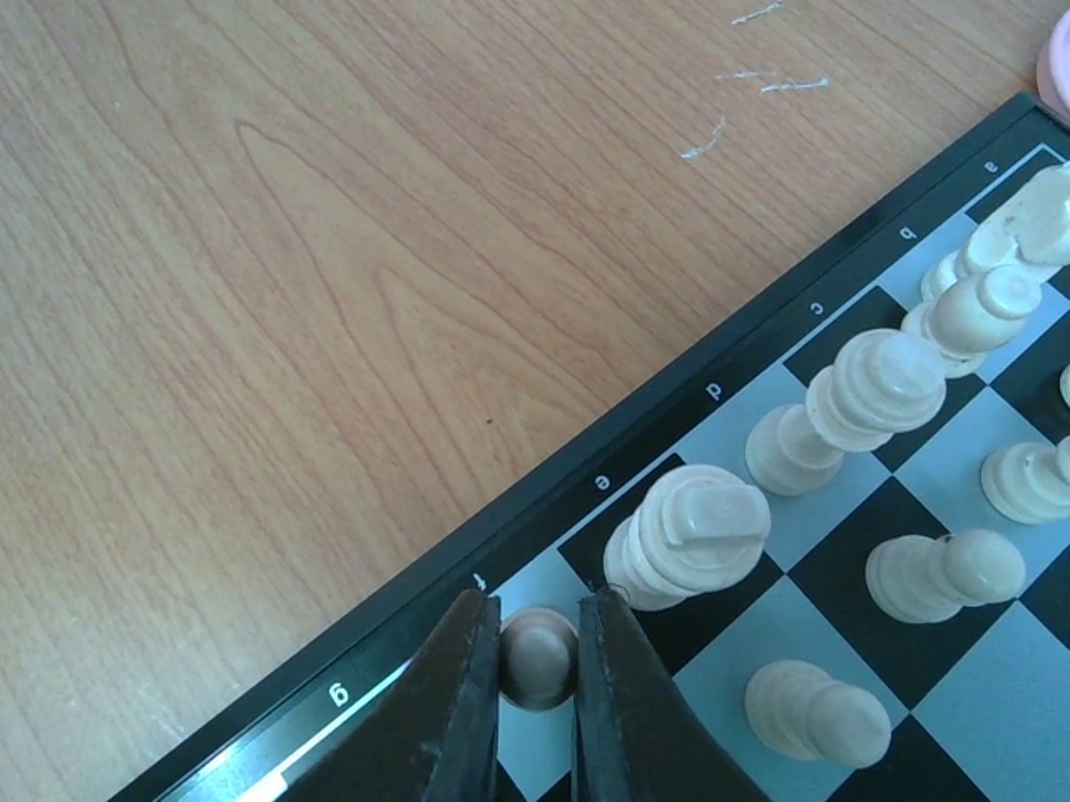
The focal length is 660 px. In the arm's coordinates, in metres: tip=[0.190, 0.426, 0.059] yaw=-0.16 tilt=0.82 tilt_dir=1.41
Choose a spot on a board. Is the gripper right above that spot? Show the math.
Board: pixel (972, 689)
Where the gripper would land: (543, 631)
Error right in the picture: about 0.078 m
Error up in the picture: about -0.008 m
Picture right, in the arm's axes = (cos(yaw), sin(yaw)) = (cos(-0.16), sin(-0.16)) = (0.987, -0.159)
Picture up, in the arm's axes = (-sin(yaw), cos(yaw)) = (0.159, 0.987)
Move = error right * picture right + error up * picture up = 0.078 * (0.987, -0.159) + (-0.008) * (0.159, 0.987) = (0.076, -0.020) m
Goal = tip + move = (0.190, 0.426) + (0.076, -0.020) = (0.266, 0.406) m
Length of the move = sqrt(0.076^2 + (-0.020)^2) = 0.079 m
Lined up (within 0.02 m)? 0.079 >= 0.02, so no
